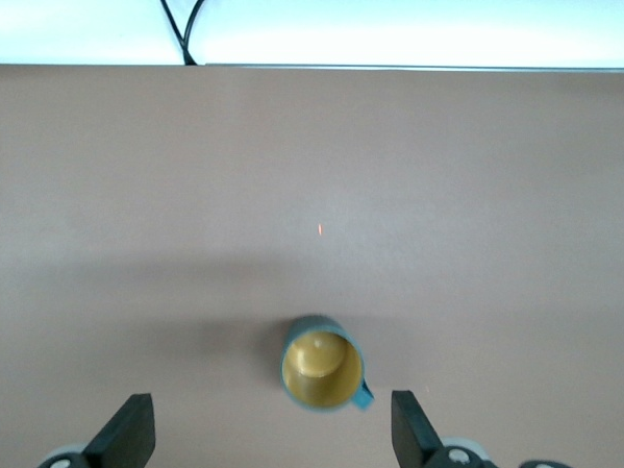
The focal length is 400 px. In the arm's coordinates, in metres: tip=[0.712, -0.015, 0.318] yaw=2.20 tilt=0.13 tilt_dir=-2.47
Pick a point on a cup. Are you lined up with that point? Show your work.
Cup: at (323, 365)
Spot straight below the gripper: (289, 306)
Error right in the image ~ 0.040 m
Error up in the image ~ -0.070 m
Image right, in the arm's axes = (cos(yaw), sin(yaw)) = (cos(2.20), sin(2.20)) = (-0.589, 0.808)
Image up, in the arm's axes = (-sin(yaw), cos(yaw)) = (-0.808, -0.589)
Move = error right * image right + error up * image up = 0.040 * (-0.589, 0.808) + (-0.070) * (-0.808, -0.589) = (0.033, 0.074) m
New position = tip + move = (0.712, -0.015) + (0.033, 0.074) = (0.745, 0.059) m
Distance to move = sqrt(0.033**2 + 0.074**2) = 0.081 m
Lined up (within 0.02 m)? 0.081 >= 0.02, so no
